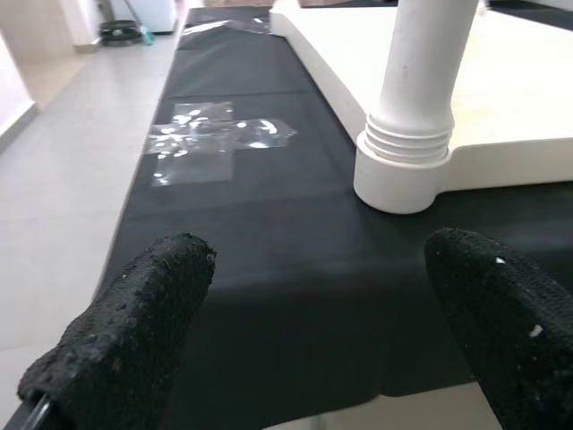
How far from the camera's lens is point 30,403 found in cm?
5.2

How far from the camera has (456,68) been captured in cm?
20.1

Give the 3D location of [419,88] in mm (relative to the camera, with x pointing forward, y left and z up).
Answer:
(203, -70, 72)

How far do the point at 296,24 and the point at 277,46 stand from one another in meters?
0.051

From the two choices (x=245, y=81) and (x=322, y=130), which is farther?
(x=245, y=81)

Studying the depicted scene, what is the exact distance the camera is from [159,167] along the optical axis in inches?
11.08

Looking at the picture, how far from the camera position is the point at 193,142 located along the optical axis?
31.4 centimetres

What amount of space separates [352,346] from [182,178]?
0.163m

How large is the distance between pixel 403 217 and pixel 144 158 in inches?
7.99

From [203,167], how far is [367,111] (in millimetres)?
130

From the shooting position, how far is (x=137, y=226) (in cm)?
22.7

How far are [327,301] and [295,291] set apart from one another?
0.019 meters

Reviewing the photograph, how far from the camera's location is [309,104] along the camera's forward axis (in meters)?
0.384

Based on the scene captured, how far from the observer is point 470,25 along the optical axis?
0.190 m

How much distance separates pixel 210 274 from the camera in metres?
0.102

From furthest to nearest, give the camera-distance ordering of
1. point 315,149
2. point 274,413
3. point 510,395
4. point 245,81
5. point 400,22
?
point 245,81
point 315,149
point 274,413
point 400,22
point 510,395

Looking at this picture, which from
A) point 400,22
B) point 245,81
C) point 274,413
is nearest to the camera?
point 400,22

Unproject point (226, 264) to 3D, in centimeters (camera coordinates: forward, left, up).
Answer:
(20.1, 3.5, -2.4)

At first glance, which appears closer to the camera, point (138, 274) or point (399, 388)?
point (138, 274)

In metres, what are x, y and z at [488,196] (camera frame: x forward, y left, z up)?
(0.248, -0.131, 0.015)

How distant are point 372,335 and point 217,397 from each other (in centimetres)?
9.8

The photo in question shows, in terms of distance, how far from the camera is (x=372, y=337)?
0.216m

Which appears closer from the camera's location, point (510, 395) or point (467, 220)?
point (510, 395)
